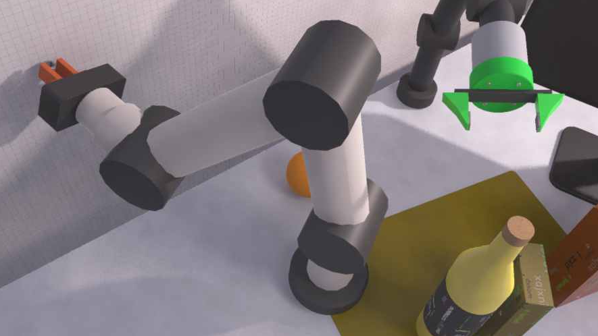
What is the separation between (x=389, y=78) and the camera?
1456 millimetres

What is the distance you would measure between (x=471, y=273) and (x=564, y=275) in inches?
10.34

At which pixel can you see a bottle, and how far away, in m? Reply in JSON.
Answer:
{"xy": [475, 285], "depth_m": 0.696}

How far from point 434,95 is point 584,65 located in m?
0.27

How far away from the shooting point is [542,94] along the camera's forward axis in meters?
0.68

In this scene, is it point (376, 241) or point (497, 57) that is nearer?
point (497, 57)

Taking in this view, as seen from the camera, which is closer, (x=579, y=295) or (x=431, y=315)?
(x=431, y=315)

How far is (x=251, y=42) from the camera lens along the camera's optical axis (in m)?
1.02

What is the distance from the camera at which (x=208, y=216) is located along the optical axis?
37.60 inches

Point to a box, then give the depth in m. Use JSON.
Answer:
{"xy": [523, 297], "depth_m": 0.738}

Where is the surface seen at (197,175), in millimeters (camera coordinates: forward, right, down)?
(1217, -213, 16)

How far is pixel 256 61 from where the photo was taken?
1.07 m

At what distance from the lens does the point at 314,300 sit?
84.4cm

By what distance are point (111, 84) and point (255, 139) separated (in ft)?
0.85

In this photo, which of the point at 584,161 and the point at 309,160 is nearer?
the point at 309,160

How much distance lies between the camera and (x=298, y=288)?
2.803 ft

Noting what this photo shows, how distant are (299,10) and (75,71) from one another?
433mm

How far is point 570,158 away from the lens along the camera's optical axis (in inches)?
43.07

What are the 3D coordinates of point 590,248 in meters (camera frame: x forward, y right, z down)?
(0.808, 0.408, 0.113)
